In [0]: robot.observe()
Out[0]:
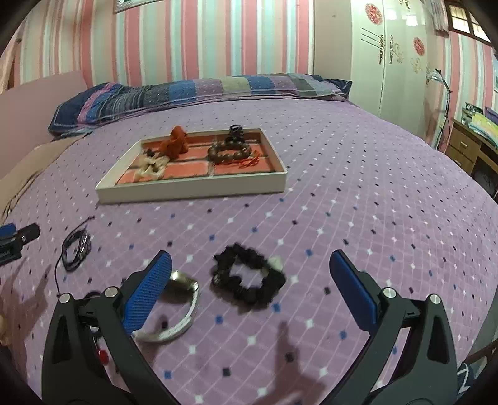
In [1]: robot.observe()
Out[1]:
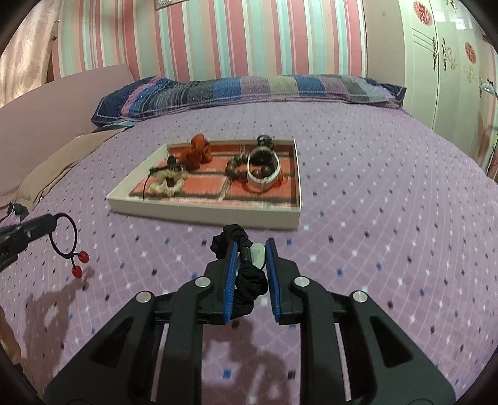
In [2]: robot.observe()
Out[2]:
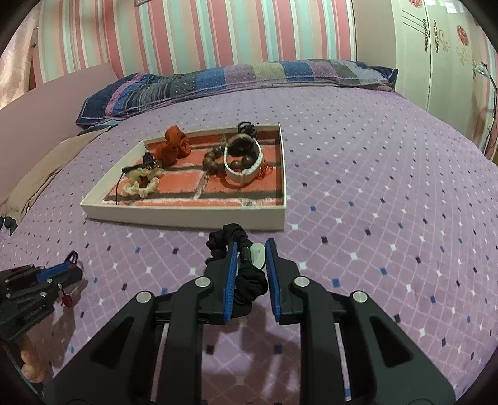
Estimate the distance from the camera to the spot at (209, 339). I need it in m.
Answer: 0.122 m or so.
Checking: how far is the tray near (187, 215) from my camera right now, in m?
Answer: Approximately 0.205 m.
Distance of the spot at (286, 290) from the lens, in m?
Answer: 0.071 m.
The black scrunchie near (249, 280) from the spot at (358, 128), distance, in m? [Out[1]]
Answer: Around 0.667 m.
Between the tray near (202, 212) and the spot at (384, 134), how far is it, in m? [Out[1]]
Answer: Roughly 0.651 m.
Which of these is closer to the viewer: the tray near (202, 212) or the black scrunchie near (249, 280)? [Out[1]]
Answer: the black scrunchie
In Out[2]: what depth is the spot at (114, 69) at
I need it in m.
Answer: Approximately 1.225 m.
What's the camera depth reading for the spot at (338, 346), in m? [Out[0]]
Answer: Estimated at 0.118 m.
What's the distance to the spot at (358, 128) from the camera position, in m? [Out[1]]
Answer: The camera is 0.562 m from the spot at (358, 128).
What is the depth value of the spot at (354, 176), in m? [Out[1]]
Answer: Looks like 0.336 m.
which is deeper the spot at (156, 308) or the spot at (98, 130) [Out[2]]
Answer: The spot at (98, 130) lies farther out.
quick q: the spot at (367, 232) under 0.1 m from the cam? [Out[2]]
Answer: No
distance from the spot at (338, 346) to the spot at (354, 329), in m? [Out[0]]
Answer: About 0.024 m, straight-line.
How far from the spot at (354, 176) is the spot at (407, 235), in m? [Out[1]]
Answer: It's about 0.166 m.
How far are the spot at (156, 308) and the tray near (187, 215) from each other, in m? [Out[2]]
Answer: About 0.150 m, straight-line.
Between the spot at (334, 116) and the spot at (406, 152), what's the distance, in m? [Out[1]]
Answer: ~0.361 m
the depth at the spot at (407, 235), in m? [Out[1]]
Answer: It's roughly 0.203 m from the lens.
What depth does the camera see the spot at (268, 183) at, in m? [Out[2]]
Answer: 0.272 m, roughly.
